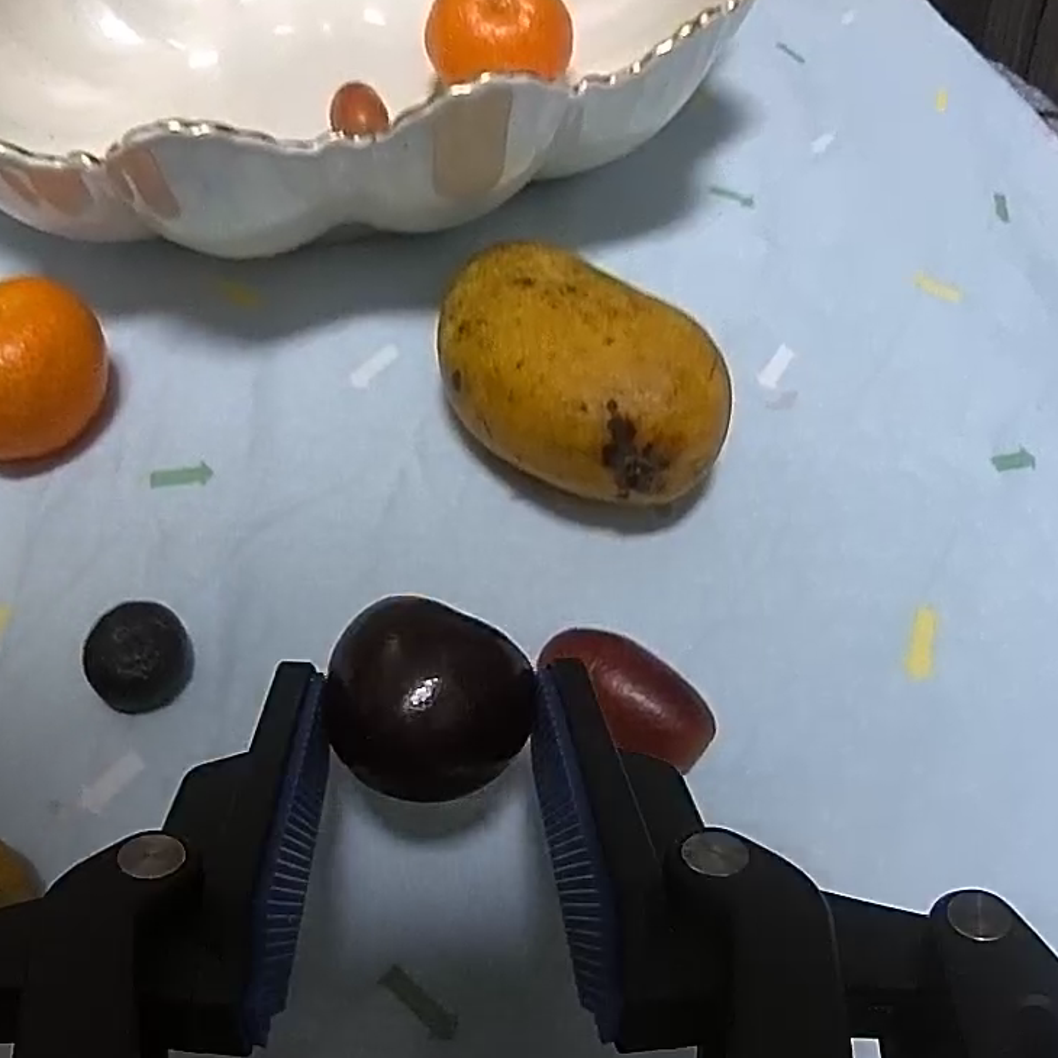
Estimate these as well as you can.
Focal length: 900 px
Input: If the arm must grab whichever item is horizontally nearer the right edge of the image, which does it take, the dark purple plum or the red oblong fruit @ <638, 684>?
Output: the red oblong fruit
Input: Suppose the red oblong fruit @ <638, 684> is moved to where the dark purple plum now sits. Which way does it go in the image, right or left?
Output: left
